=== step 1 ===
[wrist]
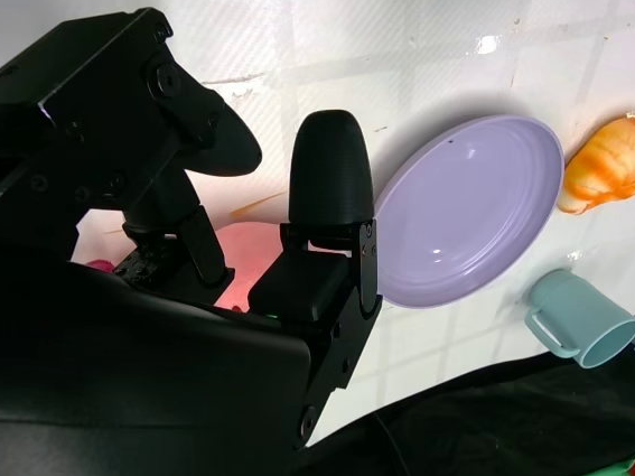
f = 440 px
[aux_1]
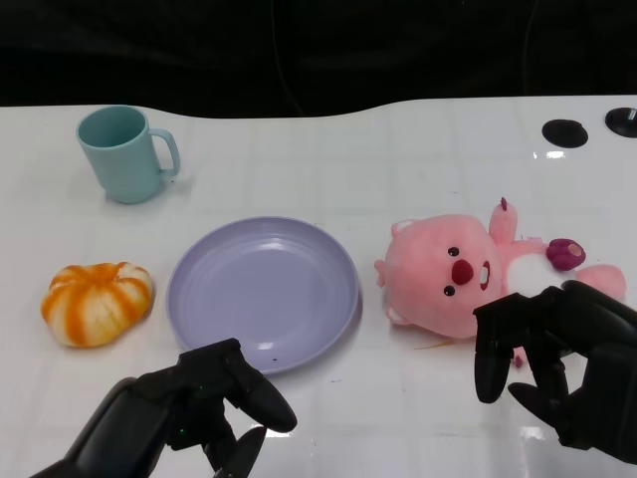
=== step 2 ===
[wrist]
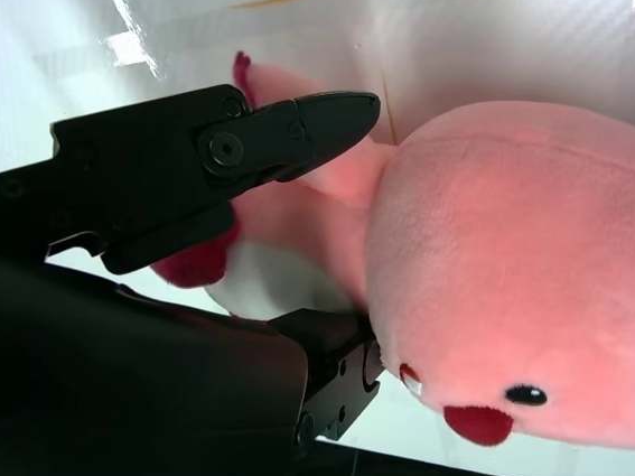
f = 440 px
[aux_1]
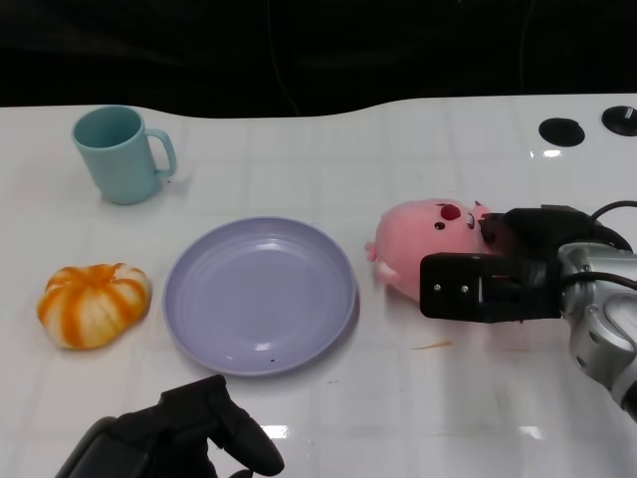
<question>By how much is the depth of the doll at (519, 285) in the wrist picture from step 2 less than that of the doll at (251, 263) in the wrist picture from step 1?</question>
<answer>210 millimeters.</answer>
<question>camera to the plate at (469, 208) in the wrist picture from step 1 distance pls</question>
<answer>399 millimeters.</answer>
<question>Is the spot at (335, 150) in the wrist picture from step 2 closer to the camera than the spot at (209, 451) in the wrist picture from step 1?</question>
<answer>No.</answer>
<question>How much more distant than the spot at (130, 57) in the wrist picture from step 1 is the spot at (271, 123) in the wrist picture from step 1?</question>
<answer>209 millimeters.</answer>
